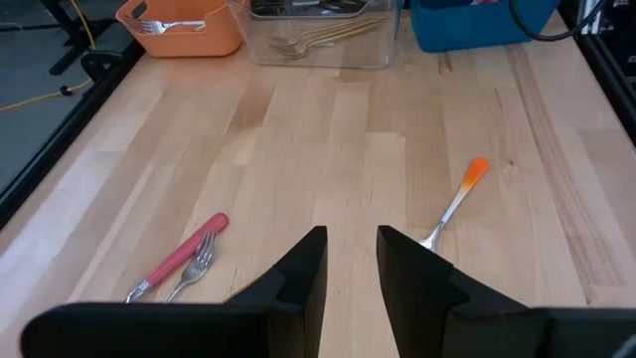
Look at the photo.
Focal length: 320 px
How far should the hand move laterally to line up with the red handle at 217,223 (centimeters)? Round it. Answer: Left 12 cm.
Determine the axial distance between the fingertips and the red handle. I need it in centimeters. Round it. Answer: 21 cm.
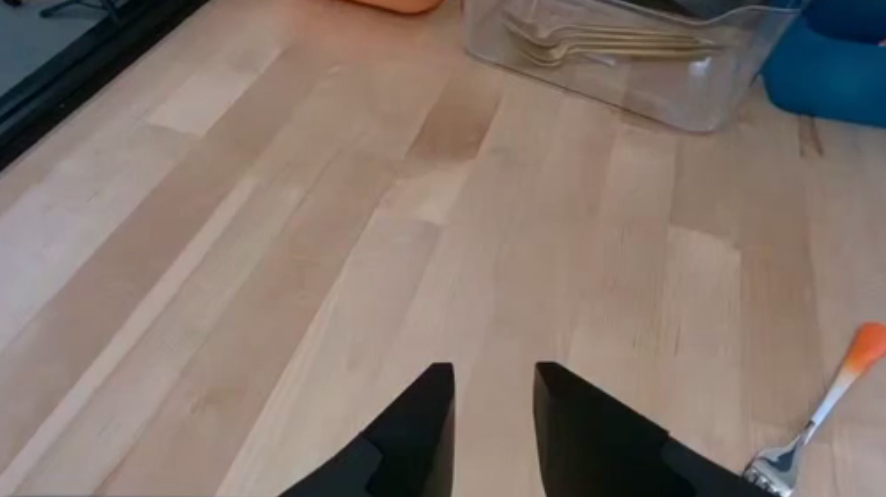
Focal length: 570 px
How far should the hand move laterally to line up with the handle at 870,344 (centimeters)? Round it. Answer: Right 24 cm.
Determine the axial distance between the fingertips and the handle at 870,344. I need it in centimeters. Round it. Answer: 20 cm.
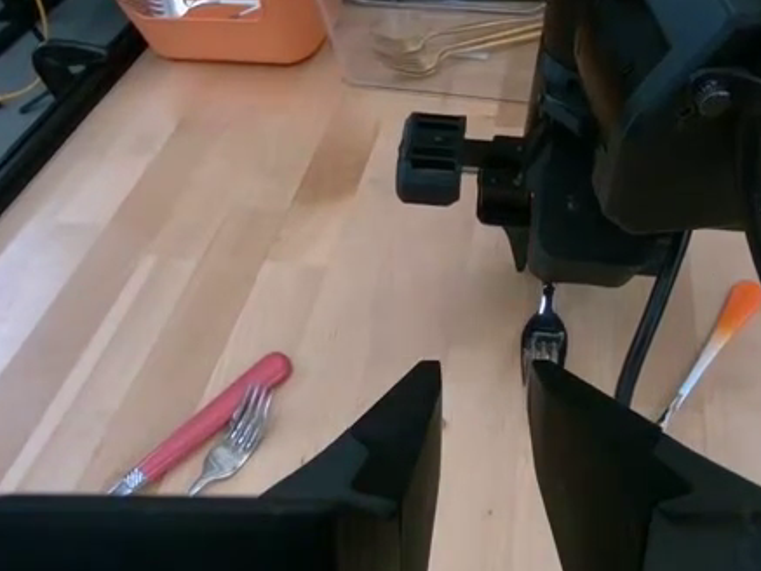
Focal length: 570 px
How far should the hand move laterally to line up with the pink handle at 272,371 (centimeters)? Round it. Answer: Left 10 cm.
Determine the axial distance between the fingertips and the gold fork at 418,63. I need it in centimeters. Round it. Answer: 42 cm.
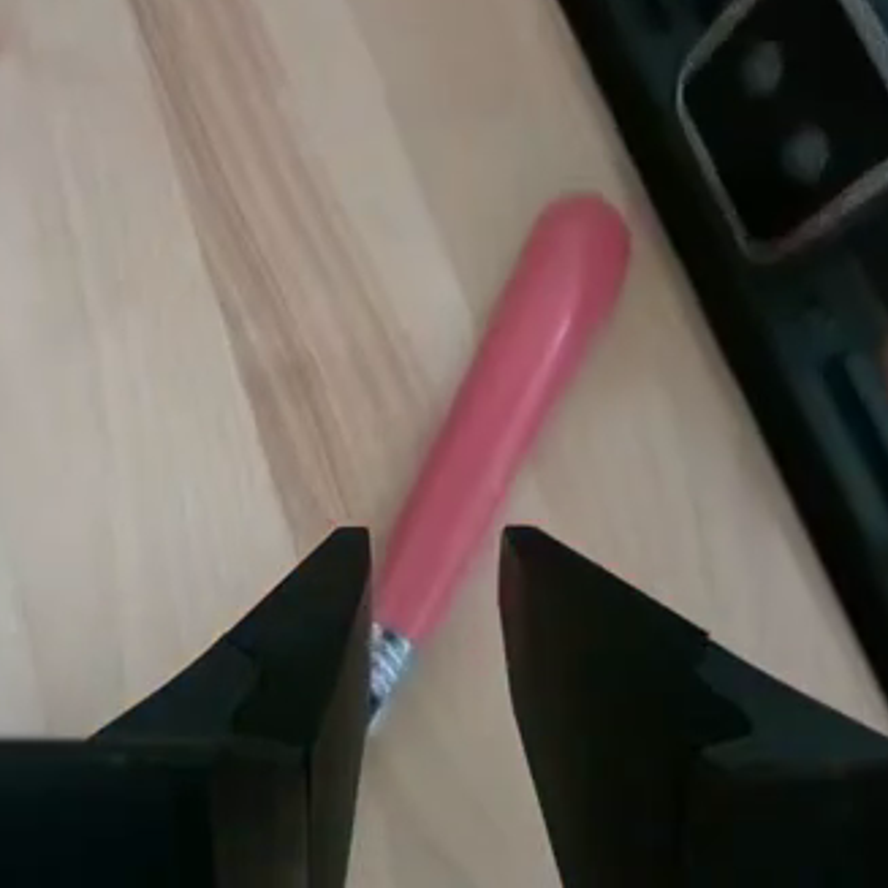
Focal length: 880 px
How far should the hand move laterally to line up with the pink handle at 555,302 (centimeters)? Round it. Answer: Right 3 cm.
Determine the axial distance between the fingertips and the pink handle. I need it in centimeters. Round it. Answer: 7 cm.
